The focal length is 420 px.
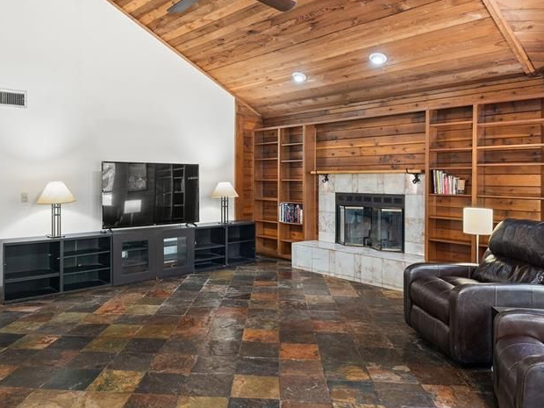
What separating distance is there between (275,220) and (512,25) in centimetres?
442

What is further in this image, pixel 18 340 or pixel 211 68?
pixel 211 68

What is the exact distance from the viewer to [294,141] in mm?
7009

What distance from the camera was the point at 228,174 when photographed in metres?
6.91

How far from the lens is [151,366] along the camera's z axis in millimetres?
2981

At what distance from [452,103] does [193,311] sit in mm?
3762

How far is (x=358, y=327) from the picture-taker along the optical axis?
3927mm

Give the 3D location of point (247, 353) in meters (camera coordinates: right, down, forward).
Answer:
(-0.20, 1.12, 3.28)

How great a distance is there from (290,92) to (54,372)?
4838mm

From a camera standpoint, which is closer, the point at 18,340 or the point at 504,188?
the point at 18,340

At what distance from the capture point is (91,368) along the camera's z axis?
9.54ft

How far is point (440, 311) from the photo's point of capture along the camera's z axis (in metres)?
3.31

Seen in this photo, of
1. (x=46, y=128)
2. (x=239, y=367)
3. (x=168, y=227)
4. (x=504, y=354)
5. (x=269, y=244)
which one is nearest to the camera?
(x=504, y=354)

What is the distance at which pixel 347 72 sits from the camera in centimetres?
541

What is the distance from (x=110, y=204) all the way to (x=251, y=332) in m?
2.62

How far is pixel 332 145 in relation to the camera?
6.60 meters

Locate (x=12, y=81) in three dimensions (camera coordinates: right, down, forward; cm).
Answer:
(-300, -142, 457)

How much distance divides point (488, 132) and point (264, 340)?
11.6 feet

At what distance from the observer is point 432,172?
5.37m

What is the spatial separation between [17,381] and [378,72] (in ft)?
15.7

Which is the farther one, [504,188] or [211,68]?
[211,68]

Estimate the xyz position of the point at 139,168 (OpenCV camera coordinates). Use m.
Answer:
(-1.77, -0.48, 5.49)

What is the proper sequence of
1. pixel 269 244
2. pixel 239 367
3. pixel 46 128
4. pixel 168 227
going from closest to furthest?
pixel 239 367 < pixel 46 128 < pixel 168 227 < pixel 269 244
